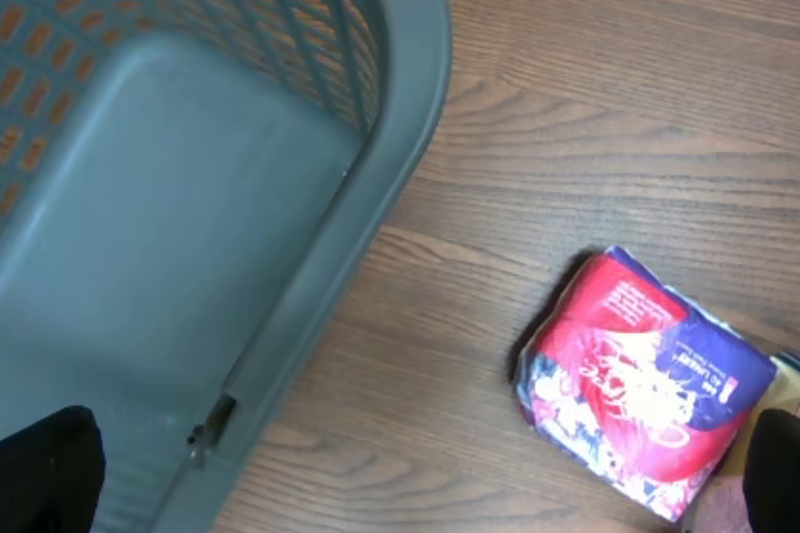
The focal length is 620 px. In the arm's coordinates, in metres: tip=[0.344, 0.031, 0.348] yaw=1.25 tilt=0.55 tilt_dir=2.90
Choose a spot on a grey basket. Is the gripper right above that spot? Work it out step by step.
Grey basket: at (126, 61)
Going straight down, the gripper lands at: (434, 316)
Error right in the image ≈ -0.227 m
Error up in the image ≈ 0.184 m
Image right, in the arm's axes = (cos(yaw), sin(yaw)) = (cos(1.25), sin(1.25)) = (0.315, 0.949)
Image up, in the arm's axes = (-sin(yaw), cos(yaw)) = (-0.949, 0.315)
Move = error right * image right + error up * image up = -0.227 * (0.315, 0.949) + 0.184 * (-0.949, 0.315) = (-0.246, -0.157) m
New position = tip + move = (0.344, 0.031) + (-0.246, -0.157) = (0.098, -0.126) m
Distance to move = sqrt((-0.246)^2 + (-0.157)^2) = 0.292 m
Lined up (within 0.02 m)? 0.292 >= 0.02, so no
